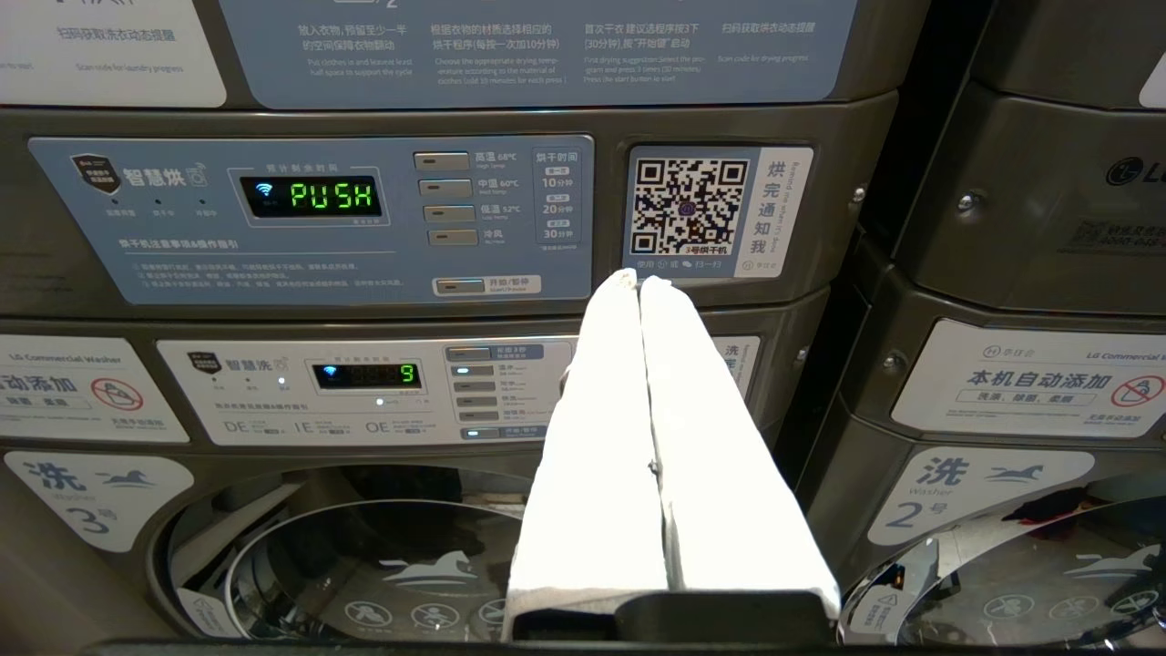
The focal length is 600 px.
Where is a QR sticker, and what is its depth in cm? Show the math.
Position in the image: (690, 189)
Opposite edges: (634, 205), (741, 208)
Size in the image = √((741 − 634)² + (208 − 205)²) = 107 px
Actual size ≈ 6.2 cm
Depth = focal length × actual size ÷ size in the image = 600 × 6.2 ÷ 107 = 34.8 cm
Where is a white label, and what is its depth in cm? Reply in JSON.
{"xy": [1002, 381], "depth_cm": 43.3}
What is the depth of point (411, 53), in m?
0.272
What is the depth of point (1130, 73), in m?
0.296
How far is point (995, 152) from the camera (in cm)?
34.2
